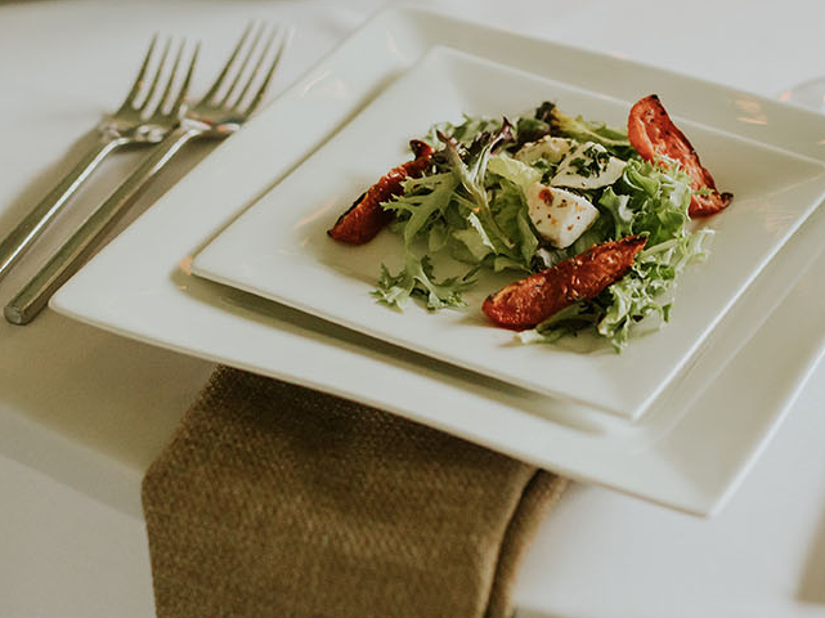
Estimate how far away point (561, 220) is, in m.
0.823
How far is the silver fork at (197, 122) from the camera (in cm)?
101.0
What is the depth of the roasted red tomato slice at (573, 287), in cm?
79.3
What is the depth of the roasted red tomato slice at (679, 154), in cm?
89.4
